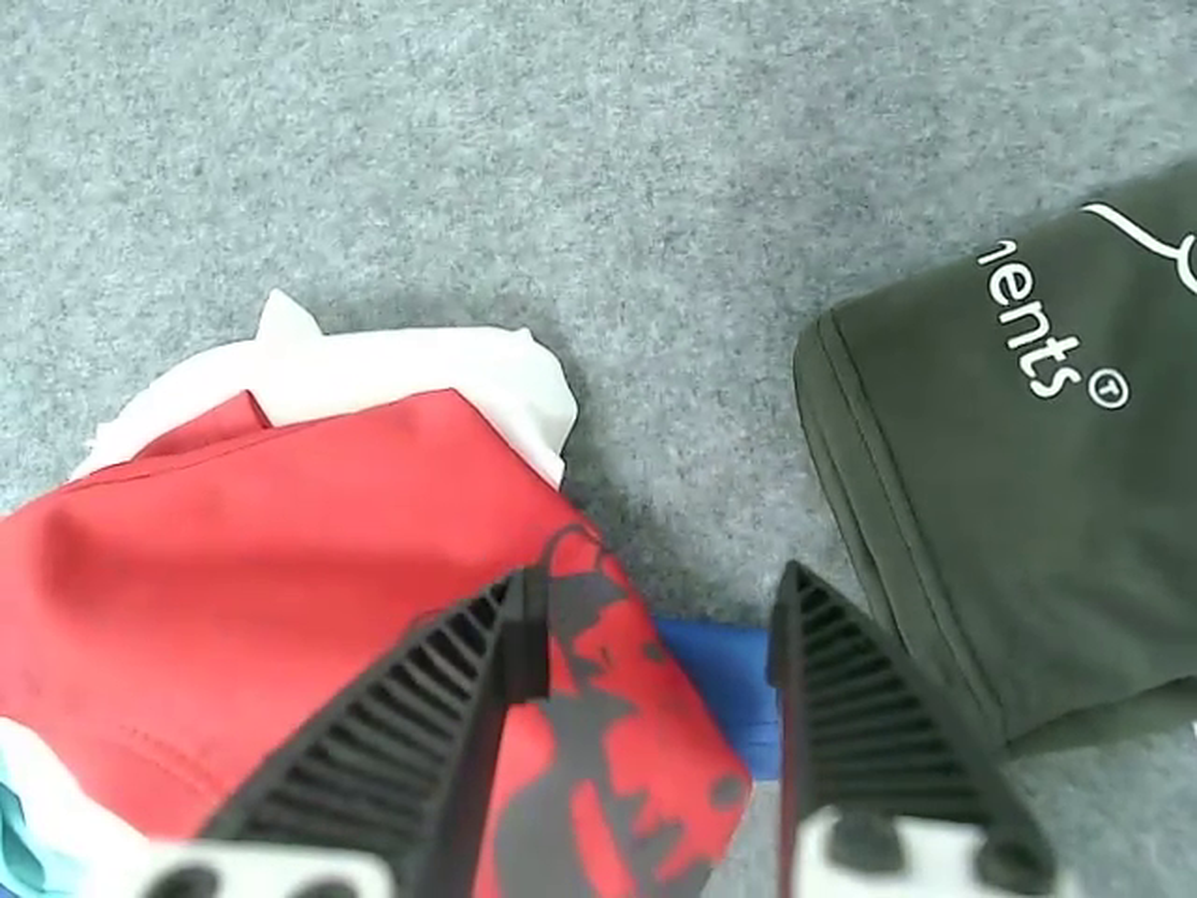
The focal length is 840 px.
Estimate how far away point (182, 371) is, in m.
0.27
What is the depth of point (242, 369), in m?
0.26
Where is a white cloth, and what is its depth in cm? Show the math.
Pixel: (305, 375)
Opposite edges: (150, 384), (569, 390)
Size in pixels = √((569 - 150)² + (390 - 384)²) = 419 px
True size ≈ 13.5 cm
Distance = focal length × true size / size in pixels = 840 × 13.5 / 419 = 27.1 cm
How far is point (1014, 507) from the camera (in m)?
0.27
